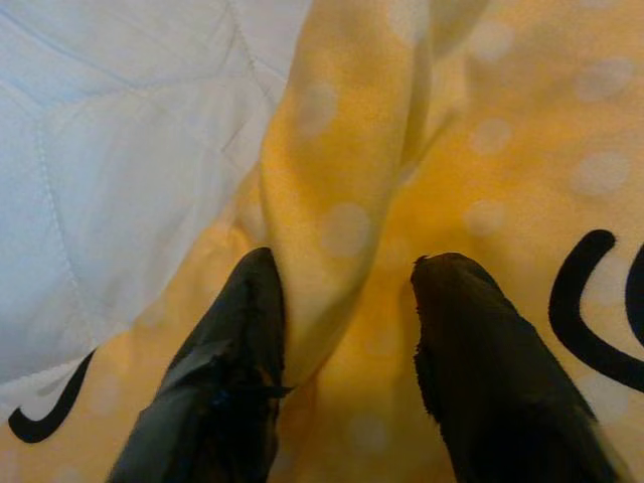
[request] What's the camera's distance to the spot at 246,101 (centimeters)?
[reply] The depth of the spot at 246,101 is 17.3cm.
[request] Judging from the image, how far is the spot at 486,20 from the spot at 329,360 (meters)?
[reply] The distance separating the spot at 486,20 and the spot at 329,360 is roughly 0.104m.
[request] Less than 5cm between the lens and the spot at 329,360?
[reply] No.
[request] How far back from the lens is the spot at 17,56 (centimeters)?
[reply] The z-distance from the camera to the spot at 17,56 is 15.3cm.
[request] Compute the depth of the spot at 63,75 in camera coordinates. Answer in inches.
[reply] The spot at 63,75 has a depth from the camera of 6.1in.
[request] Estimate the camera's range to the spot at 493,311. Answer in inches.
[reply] The distance from the camera to the spot at 493,311 is 2.7in.
